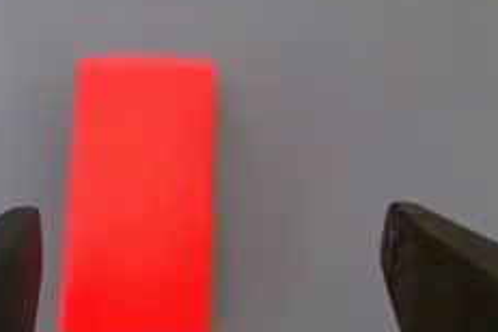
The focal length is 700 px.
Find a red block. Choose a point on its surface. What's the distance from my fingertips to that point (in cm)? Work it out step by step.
Where the fingertips would meet: at (213, 248), depth ≈ 11.0 cm
Red block: at (141, 199), depth ≈ 15.3 cm
Forward = object depth − fingertip depth = 15.3 − 11.0 = 4.3 cm
Right of the fingertips ≈ -1.2 cm
Down from the fingertips ≈ -0.3 cm
Straight-line distance = √(forward² + right² + down²) = √(4.3² + (-1.2)² + (-0.3)²) = 4.5 cm
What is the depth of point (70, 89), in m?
0.175
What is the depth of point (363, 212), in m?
0.165
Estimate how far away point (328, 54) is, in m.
0.175
